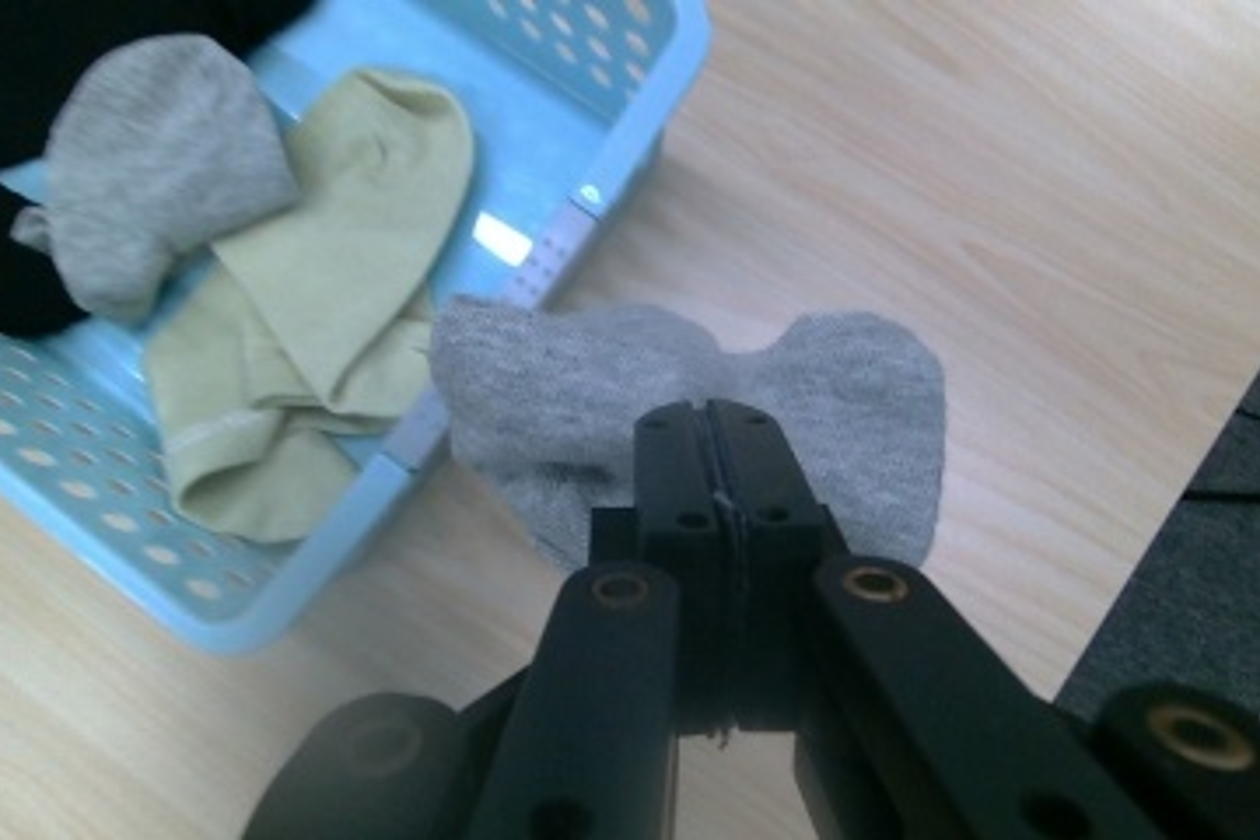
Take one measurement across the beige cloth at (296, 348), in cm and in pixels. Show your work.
Real size ≈ 16.1 cm
Opposite edges: (184, 514), (457, 111)
Size in the image = √((457 − 184)² + (514 − 111)²) = 487 px
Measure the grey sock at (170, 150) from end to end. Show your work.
Real size ≈ 8.7 cm
Opposite edges: (44, 246), (253, 87)
Size in the image = √((253 − 44)² + (246 − 87)²) = 263 px
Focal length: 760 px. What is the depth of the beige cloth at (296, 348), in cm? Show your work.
Distance from the camera = focal length × real size / size in the image = 760 × 16.1 / 487 = 25.1 cm
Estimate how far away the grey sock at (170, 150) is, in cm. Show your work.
Distance from the camera = focal length × real size / size in the image = 760 × 8.7 / 263 = 25.1 cm
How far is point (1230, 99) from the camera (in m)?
0.28
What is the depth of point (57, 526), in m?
0.19
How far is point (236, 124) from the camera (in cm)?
25.8
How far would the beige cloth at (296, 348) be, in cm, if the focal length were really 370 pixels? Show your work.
Distance from the camera = focal length × real size / size in the image = 370 × 16.1 / 487 = 12.2 cm
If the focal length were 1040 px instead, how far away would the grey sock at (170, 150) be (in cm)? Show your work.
Distance from the camera = focal length × real size / size in the image = 1040 × 8.7 / 263 = 34.4 cm
